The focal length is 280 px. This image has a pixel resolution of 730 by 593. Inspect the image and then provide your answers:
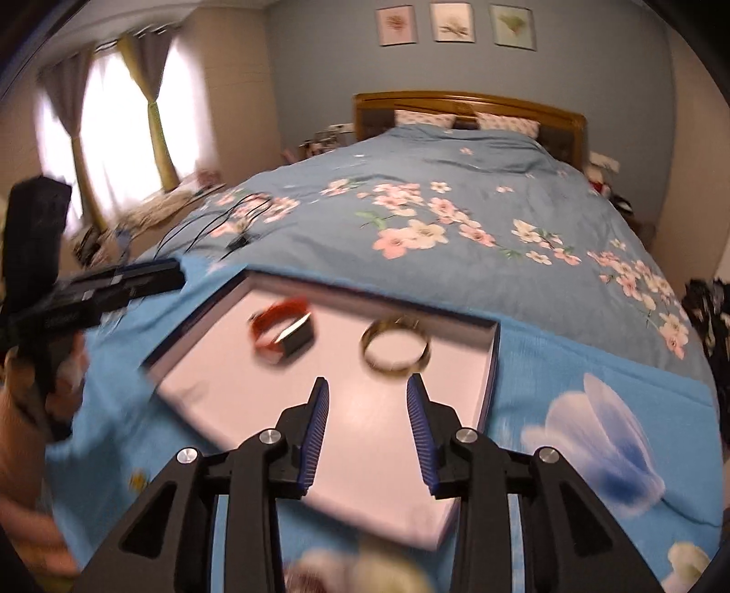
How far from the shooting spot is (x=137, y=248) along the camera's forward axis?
152.8 cm

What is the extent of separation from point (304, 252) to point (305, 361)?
1.061ft

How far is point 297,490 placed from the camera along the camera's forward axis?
6.2 cm

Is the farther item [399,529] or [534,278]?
[534,278]

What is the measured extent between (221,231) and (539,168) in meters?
1.56

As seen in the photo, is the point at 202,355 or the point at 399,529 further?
the point at 202,355

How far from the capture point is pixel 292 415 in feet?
0.29

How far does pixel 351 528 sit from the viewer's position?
14.1cm

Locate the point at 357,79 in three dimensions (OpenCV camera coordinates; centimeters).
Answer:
(-7.5, -199.6, 173.7)

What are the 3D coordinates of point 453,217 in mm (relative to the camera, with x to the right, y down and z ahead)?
(210, -237, 627)

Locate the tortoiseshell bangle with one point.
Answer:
(395, 346)

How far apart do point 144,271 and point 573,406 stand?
377 mm

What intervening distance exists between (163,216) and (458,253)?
2179 mm

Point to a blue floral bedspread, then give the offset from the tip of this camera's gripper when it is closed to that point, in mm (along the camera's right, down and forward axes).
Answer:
[593,388], offset (208, 30, 59)

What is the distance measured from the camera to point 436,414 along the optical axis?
0.284 ft

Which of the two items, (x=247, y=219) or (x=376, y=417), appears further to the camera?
(x=247, y=219)

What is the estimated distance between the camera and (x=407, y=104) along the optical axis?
167.1cm

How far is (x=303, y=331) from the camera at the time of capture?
0.26m

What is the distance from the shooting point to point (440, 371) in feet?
0.75
